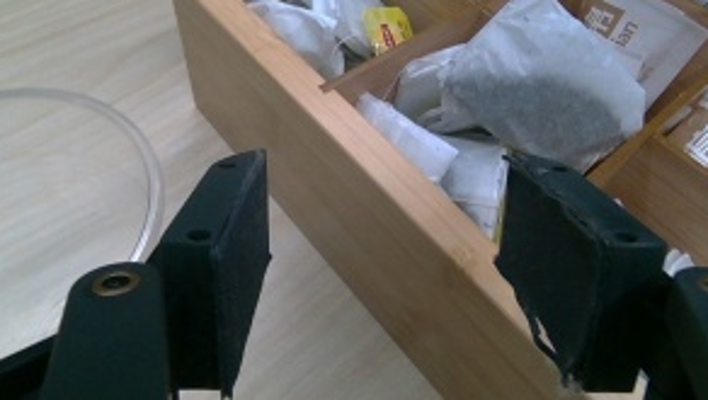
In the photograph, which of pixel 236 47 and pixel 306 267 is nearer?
pixel 236 47

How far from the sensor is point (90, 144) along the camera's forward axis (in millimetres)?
229

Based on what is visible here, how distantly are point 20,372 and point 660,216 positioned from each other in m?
0.176

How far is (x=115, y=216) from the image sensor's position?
21.2 cm

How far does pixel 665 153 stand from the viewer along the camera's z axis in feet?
0.523

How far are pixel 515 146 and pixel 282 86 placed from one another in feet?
0.243

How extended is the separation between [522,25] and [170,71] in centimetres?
17.7

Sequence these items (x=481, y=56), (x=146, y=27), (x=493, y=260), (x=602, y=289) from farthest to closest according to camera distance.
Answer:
(x=146, y=27), (x=481, y=56), (x=493, y=260), (x=602, y=289)

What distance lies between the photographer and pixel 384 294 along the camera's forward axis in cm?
17.8

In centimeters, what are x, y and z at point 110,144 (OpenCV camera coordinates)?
(-10.8, -2.5, 23.0)

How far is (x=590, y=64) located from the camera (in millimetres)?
149

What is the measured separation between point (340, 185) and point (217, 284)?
9.2 cm

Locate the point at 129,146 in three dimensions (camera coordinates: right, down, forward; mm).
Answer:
(-100, -24, 230)

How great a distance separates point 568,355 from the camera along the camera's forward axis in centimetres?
8.0

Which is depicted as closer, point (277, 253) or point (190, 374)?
point (190, 374)

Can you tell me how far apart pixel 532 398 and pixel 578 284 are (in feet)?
0.230

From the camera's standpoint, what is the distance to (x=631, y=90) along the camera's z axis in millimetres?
154

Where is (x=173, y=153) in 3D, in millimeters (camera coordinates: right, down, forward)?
(-80, -20, 230)

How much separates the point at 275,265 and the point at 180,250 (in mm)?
138

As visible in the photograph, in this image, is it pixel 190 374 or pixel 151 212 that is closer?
pixel 190 374

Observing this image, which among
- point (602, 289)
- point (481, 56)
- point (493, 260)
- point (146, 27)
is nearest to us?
point (602, 289)

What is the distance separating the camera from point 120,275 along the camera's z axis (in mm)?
69

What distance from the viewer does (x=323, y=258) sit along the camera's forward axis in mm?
209
